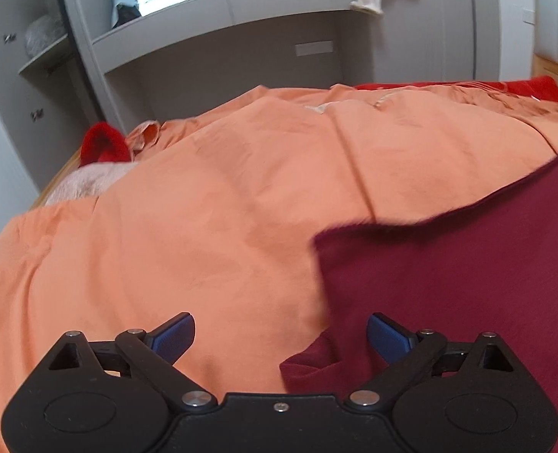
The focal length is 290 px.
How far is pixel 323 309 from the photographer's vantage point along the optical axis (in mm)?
202

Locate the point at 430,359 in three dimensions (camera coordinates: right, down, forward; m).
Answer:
(0.046, 0.039, 0.071)

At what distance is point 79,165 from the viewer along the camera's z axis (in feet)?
2.231

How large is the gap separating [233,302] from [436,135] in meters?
0.316

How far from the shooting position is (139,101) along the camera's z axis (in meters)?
1.527

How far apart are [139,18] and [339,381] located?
154.3 centimetres

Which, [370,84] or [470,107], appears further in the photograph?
[370,84]

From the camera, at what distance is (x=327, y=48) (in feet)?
5.510

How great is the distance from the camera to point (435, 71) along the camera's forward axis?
1342 millimetres

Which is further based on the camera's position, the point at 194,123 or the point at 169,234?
the point at 194,123

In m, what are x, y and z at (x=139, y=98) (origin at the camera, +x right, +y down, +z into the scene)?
(-0.880, -0.825, 1.525)

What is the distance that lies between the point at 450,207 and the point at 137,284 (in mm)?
307

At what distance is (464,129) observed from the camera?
1.055ft

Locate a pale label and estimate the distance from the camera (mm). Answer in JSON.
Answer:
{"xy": [313, 48], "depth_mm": 1674}

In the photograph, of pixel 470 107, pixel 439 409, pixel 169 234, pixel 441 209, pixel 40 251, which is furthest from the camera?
pixel 470 107

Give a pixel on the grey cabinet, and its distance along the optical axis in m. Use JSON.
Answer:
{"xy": [240, 71], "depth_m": 1.710}

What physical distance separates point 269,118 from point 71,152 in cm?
179.7

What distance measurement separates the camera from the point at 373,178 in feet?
0.907

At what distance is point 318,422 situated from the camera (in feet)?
0.159
